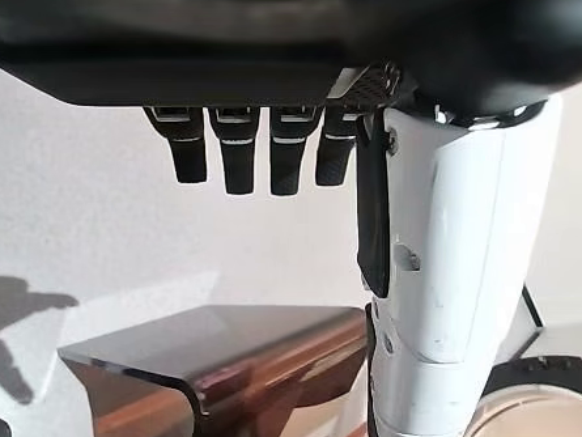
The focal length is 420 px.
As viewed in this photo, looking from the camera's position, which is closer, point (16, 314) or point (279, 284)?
point (16, 314)

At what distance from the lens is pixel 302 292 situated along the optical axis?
3.087 ft

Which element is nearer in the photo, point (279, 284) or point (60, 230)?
point (60, 230)

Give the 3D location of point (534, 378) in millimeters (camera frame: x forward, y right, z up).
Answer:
(623, 344, -227)

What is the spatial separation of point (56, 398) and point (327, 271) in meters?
0.610

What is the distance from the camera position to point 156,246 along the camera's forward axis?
74.1 centimetres

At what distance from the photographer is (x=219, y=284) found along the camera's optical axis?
806 mm

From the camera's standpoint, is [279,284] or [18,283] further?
[279,284]

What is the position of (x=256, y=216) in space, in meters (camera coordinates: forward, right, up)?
(0.908, -0.074, 0.004)

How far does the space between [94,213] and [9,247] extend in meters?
0.133

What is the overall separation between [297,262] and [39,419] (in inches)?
21.94

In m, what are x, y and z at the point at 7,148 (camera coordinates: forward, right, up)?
(0.619, -0.429, 0.106)

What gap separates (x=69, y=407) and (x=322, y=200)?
0.684 m

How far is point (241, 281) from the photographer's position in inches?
33.16

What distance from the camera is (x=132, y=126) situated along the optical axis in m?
0.767

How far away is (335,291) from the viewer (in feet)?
3.323

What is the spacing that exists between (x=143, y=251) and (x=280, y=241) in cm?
31.5

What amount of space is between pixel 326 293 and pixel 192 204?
38.3 centimetres

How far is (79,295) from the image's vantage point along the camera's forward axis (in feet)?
2.095

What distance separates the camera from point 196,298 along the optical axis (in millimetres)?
769

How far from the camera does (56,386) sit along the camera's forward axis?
0.592 m
